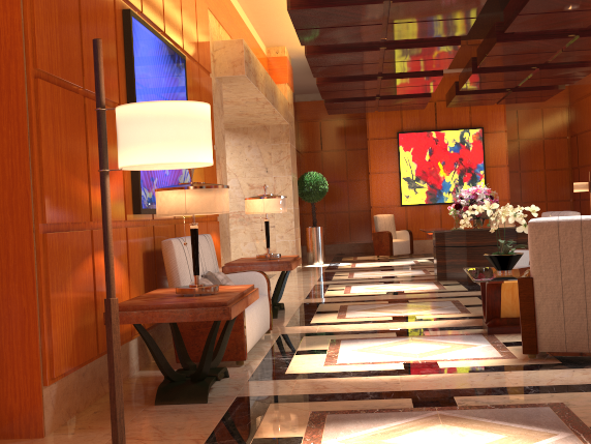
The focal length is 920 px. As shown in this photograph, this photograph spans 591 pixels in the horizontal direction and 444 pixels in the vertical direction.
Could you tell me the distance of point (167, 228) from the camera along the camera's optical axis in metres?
7.61

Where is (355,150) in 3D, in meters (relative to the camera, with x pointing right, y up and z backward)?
(1.56, 1.84, -23.70)

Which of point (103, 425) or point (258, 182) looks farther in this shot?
point (258, 182)

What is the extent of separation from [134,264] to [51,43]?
1.99 metres

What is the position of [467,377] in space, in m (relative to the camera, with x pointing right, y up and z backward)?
(1.08, -0.97, -5.72)

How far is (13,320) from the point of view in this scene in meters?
4.67

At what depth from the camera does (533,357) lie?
6.24 m

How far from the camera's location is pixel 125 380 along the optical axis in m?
6.25

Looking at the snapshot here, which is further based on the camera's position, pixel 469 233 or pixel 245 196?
pixel 245 196

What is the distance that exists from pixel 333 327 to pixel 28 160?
14.5 ft

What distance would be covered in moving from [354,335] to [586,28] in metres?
6.69

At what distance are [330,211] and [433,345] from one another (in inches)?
657

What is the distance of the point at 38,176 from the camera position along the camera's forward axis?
4719 millimetres

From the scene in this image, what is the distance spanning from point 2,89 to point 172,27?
3.72 metres

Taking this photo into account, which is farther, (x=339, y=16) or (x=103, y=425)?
(x=339, y=16)

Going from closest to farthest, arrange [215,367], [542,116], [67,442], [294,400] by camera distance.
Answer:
[67,442] < [294,400] < [215,367] < [542,116]

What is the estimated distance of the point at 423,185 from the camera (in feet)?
70.0

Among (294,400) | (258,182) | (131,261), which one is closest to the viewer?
(294,400)

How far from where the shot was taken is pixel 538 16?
35.8 ft

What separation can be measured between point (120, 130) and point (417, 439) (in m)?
2.20

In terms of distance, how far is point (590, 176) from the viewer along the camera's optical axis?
761 inches

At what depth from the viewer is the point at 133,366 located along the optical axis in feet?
21.3

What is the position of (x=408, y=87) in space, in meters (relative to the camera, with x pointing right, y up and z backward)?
(2.07, 2.45, -16.74)
